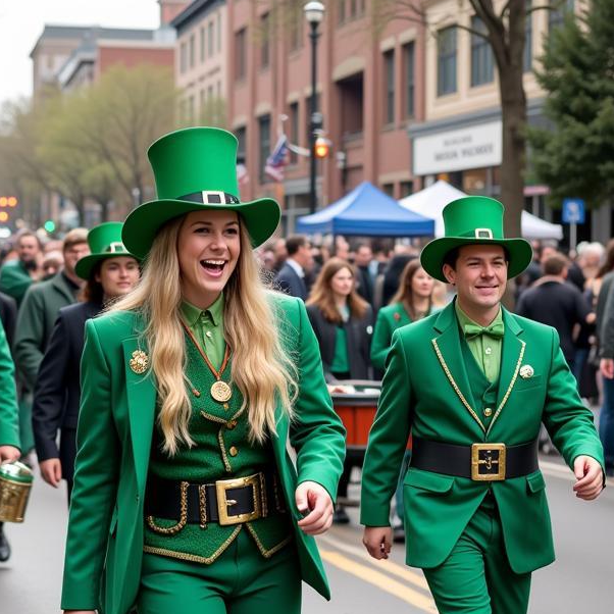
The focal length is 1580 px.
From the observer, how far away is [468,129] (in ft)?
134

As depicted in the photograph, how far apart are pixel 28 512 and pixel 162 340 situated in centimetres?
858

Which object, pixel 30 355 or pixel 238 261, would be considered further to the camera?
pixel 30 355

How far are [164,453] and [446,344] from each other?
1.59 meters

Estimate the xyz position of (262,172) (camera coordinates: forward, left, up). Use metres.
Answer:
(64.38, 1.80, 5.43)

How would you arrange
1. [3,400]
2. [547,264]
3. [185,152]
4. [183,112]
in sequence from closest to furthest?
1. [185,152]
2. [3,400]
3. [547,264]
4. [183,112]

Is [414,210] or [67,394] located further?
[414,210]

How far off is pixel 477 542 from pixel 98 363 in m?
1.64

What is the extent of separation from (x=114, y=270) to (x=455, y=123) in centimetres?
3463

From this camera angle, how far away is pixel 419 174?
44.7 meters

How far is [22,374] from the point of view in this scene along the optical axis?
10771mm

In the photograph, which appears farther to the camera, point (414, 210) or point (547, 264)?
point (414, 210)

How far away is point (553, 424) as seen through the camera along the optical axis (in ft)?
18.2

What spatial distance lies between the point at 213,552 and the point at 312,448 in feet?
1.43

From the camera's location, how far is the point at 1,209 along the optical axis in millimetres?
64180

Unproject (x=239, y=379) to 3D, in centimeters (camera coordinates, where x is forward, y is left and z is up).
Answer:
(423, 18, -19)

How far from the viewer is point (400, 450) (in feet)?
18.2

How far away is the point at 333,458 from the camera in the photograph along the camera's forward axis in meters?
4.29

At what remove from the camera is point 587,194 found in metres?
28.8

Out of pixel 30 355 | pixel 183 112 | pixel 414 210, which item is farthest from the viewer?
pixel 183 112

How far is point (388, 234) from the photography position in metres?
25.4

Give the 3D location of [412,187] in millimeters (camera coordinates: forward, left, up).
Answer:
(45945, -3041, 3453)

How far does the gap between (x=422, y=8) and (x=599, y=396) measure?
1053 inches
